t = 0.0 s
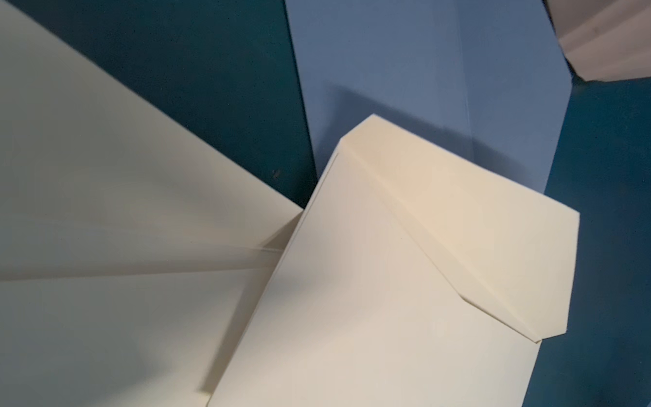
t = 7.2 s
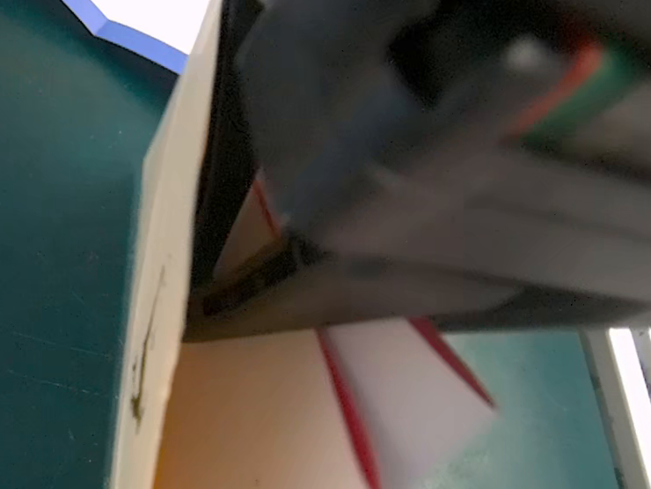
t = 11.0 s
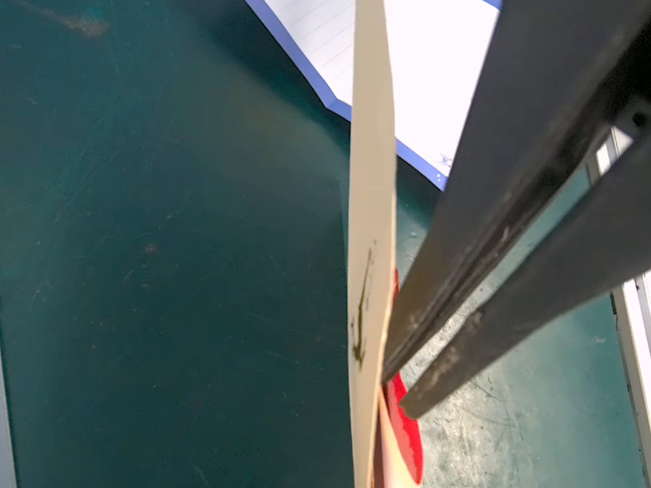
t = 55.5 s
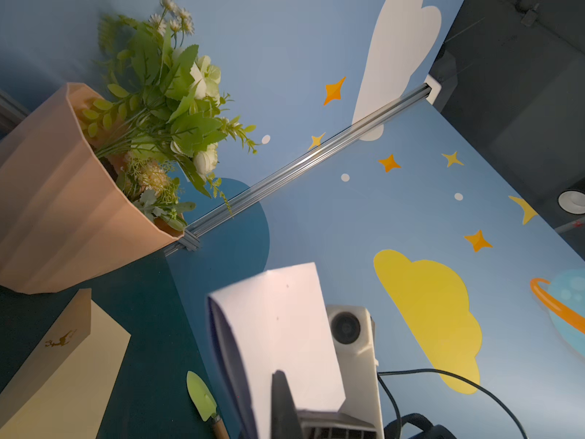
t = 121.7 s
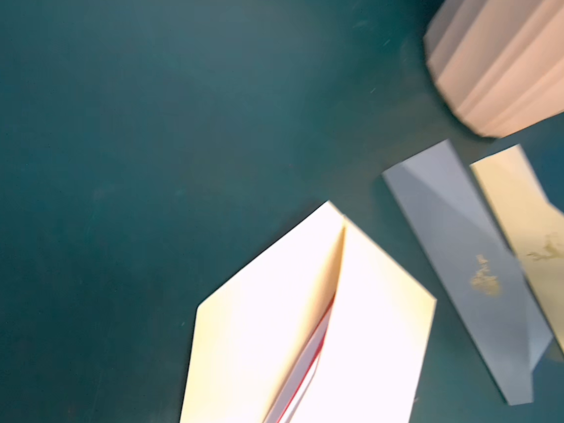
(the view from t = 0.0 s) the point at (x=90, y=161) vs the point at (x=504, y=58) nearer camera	The point at (x=90, y=161)
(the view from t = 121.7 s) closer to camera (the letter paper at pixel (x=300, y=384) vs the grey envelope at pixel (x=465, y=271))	The letter paper
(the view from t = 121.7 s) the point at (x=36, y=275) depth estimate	149 millimetres
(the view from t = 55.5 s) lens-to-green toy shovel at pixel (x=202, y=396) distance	473 millimetres
